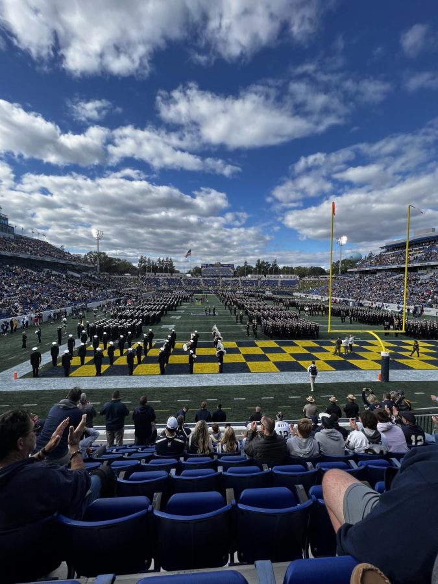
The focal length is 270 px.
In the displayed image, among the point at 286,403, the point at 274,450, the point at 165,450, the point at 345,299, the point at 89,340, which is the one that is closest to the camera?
the point at 274,450

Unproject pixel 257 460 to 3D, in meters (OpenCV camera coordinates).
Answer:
(0.53, 2.31, 3.75)

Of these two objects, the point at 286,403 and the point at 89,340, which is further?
the point at 89,340

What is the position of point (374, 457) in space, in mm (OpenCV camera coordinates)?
(2179, 2310, 3820)

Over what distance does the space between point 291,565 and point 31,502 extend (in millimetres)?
1518

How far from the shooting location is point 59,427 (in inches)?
95.1

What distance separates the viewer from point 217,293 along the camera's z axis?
69.8 meters

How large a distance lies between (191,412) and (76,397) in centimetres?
564

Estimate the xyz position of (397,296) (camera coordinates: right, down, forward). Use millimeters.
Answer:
(28793, 785, 44062)

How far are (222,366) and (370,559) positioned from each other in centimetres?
1230

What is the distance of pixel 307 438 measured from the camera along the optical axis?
380cm

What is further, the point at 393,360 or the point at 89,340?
the point at 89,340

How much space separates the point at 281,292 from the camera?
7562cm

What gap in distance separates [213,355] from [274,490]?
13.7 metres

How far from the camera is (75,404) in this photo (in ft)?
12.8

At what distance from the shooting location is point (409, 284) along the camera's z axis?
49.0 m

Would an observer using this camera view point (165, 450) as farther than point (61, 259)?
No

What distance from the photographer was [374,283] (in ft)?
188

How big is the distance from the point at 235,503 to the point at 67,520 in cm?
118

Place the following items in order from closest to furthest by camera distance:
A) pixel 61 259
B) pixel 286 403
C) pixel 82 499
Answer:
pixel 82 499 < pixel 286 403 < pixel 61 259

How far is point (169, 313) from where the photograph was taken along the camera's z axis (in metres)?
32.7

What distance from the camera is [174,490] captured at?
9.73 feet

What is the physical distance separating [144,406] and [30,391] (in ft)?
24.3
